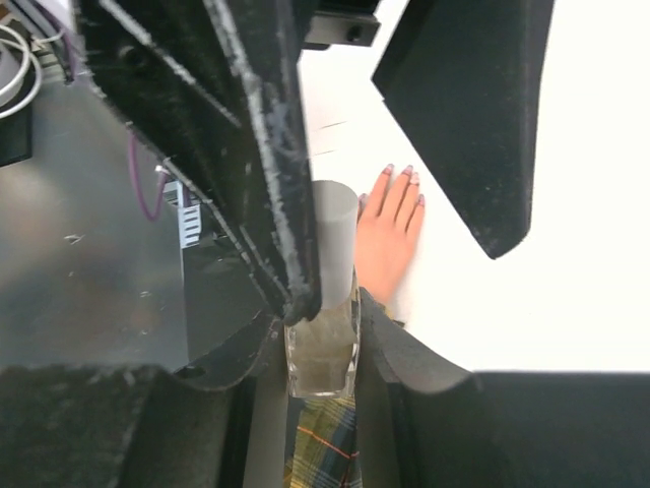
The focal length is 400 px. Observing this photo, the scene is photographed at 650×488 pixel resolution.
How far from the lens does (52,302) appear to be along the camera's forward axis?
1.652 feet

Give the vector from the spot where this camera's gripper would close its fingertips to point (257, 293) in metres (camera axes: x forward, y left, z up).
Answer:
(0.318, 0.080, -0.035)

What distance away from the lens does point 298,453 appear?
35.2 centimetres

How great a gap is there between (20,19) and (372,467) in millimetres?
801

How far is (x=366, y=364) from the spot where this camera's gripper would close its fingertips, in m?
0.06

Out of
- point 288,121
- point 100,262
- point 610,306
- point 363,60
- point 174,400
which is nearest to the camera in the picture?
point 174,400

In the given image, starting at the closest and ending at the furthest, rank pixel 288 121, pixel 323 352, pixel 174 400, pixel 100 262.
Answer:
1. pixel 174 400
2. pixel 288 121
3. pixel 323 352
4. pixel 100 262

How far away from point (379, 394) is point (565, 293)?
433 millimetres

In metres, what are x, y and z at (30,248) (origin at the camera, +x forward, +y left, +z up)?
(0.538, 0.405, 0.000)

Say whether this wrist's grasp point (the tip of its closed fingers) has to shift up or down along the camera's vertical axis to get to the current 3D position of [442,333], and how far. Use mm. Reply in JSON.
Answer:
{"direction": "down", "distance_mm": 74}

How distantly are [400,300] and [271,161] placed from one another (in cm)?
38.4

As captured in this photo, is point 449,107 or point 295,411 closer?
point 449,107

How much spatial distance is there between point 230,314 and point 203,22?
410 millimetres

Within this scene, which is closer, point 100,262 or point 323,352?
point 323,352

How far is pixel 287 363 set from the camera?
0.11m

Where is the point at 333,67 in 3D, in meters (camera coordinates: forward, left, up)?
(0.580, -0.011, 0.266)

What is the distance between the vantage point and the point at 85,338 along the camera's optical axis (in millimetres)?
478

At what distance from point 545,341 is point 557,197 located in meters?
0.17

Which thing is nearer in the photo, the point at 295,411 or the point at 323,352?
the point at 323,352

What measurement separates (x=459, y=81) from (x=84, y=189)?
23.15 inches

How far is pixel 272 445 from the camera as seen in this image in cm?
9.1

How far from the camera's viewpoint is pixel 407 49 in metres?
0.13

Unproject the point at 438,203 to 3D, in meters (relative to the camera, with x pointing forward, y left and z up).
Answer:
(0.480, -0.136, 0.055)

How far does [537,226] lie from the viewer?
1.482 feet

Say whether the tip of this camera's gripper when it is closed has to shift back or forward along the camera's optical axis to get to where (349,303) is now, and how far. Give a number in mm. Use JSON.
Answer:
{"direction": "back", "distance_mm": 41}

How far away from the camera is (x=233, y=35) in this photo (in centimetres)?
7.5

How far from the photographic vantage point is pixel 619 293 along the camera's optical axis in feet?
1.36
